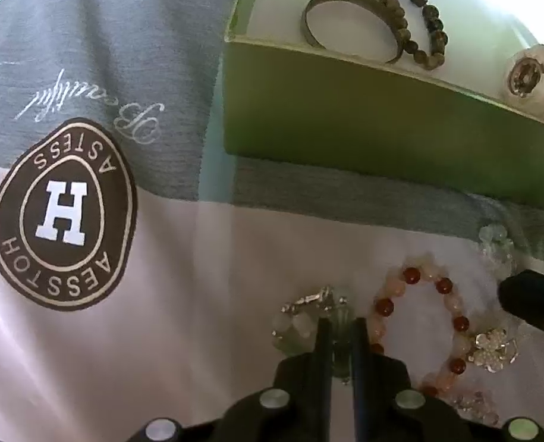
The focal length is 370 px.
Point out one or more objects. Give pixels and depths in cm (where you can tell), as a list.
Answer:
- brown bead bracelet [434, 17]
- white watch [536, 78]: 15.9 cm
- pale green bead bracelet [294, 327]
- brown round logo [63, 215]: 14.4 cm
- green box [398, 125]: 11.7 cm

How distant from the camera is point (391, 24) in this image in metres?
0.188

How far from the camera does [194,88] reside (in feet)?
0.544

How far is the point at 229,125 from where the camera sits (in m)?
0.134

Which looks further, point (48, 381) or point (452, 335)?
point (452, 335)

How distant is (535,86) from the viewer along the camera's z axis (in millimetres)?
158

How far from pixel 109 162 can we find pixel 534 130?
0.169 metres

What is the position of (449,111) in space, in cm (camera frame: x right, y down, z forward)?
(5.5, -3.6, 10.3)

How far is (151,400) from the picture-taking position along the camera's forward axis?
0.128m

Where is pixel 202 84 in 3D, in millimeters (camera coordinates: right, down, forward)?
(-35, -65, 167)

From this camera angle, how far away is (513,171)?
133mm

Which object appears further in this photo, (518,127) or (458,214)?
(458,214)

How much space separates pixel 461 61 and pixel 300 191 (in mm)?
139

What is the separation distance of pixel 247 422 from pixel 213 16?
7.54 inches

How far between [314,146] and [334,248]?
4.3 cm

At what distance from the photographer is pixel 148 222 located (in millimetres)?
147

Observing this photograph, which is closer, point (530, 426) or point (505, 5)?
point (530, 426)

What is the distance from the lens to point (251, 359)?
137mm
